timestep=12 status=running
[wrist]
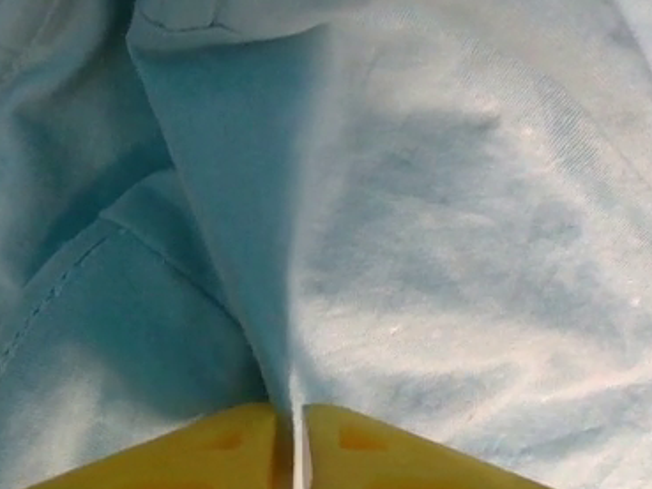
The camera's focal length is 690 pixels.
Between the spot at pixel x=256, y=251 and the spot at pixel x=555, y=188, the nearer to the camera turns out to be the spot at pixel x=256, y=251.
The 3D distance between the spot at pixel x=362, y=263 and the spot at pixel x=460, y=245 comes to 0.9 inches.
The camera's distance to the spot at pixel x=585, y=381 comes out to 6.5 inches.
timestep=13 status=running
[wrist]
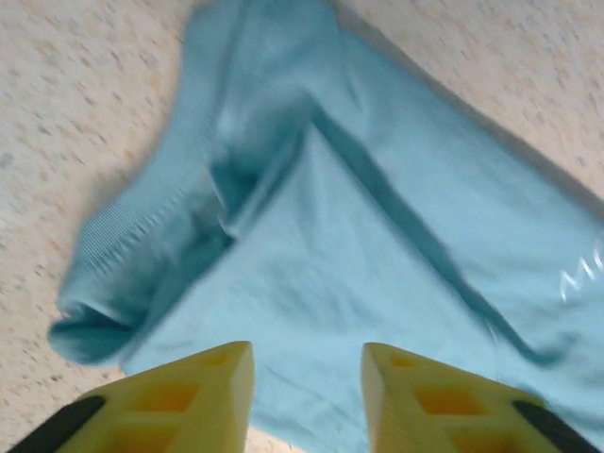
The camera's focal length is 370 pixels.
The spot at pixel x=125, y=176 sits 7.1 inches from the camera.
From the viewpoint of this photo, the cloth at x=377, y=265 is 7.1 inches away.
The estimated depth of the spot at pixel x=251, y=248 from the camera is 6.6 inches.
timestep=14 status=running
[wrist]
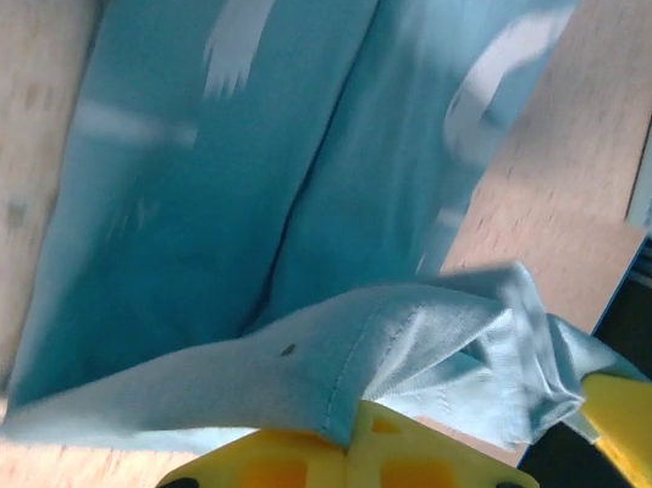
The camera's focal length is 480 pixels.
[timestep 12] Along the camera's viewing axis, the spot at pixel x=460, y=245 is 5.2 inches out.
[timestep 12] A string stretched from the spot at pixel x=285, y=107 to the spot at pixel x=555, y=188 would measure 2.5 inches.
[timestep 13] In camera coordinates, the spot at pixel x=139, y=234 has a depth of 7.0 inches.
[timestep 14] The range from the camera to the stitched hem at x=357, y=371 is 3.3 inches.
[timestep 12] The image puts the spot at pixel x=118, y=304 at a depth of 4.0 inches.
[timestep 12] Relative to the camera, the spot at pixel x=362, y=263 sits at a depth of 4.7 inches.
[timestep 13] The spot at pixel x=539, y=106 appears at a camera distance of 7.5 inches.
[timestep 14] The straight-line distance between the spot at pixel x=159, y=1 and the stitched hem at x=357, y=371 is 4.7 inches.
